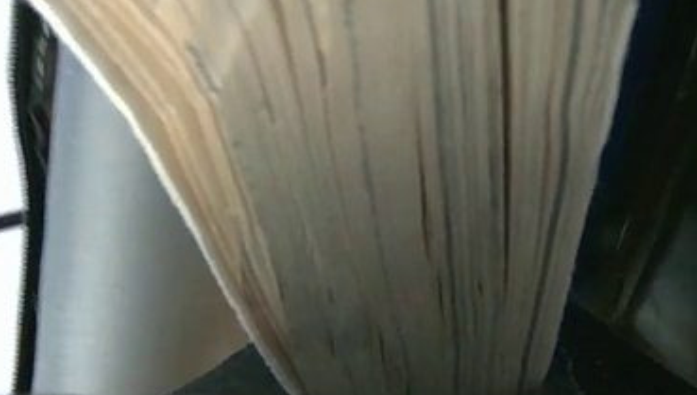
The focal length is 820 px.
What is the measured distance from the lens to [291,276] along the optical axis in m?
0.079

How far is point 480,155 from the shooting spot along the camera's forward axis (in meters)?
0.076

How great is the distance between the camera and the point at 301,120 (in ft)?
0.237

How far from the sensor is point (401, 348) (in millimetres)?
85

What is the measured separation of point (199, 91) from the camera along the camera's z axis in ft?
0.230

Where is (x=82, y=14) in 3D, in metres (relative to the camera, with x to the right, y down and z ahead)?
(-0.022, -0.015, 0.069)

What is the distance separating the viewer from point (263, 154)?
7.3 cm

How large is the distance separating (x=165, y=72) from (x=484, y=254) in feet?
0.115

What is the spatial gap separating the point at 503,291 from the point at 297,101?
30 millimetres

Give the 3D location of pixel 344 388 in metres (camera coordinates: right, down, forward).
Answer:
(0.000, 0.020, 0.087)

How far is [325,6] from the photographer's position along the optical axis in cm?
6.7

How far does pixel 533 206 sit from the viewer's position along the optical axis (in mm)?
80

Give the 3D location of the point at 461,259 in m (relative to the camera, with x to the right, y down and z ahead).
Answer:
(0.011, 0.006, 0.081)

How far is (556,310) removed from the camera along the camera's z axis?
0.088 metres

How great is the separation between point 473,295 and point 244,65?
3.3 cm
